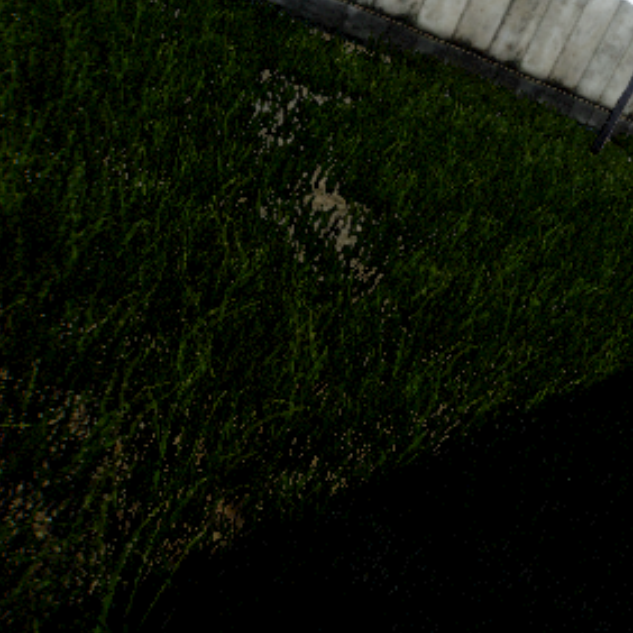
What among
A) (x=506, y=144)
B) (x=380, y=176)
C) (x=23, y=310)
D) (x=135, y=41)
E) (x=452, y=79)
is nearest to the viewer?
(x=23, y=310)

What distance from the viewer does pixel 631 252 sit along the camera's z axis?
33.6ft

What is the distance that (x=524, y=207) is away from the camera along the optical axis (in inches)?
369

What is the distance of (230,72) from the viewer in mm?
9684

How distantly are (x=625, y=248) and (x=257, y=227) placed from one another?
21.5ft

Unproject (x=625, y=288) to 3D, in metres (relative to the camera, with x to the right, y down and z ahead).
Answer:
(3.92, -0.37, 8.53)

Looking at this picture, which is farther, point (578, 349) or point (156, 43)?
point (156, 43)

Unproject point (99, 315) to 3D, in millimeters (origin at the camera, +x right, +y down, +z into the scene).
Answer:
(-1187, -17, 4439)

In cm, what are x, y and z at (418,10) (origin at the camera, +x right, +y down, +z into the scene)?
(252, -740, 1697)

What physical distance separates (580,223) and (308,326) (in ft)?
24.0

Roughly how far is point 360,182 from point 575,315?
2.76 m

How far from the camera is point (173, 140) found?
268 inches

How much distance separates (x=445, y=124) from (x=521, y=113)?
5.74 meters

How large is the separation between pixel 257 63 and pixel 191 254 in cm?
556

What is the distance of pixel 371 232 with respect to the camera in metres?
7.07

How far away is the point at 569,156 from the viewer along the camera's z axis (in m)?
14.1

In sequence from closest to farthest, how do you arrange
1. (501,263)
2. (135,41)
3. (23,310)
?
(23,310) → (501,263) → (135,41)

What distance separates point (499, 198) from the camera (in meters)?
8.91

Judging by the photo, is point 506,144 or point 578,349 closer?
point 578,349

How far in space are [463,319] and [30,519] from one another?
4020mm

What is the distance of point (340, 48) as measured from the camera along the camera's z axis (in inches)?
533

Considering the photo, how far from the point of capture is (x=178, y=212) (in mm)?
5341
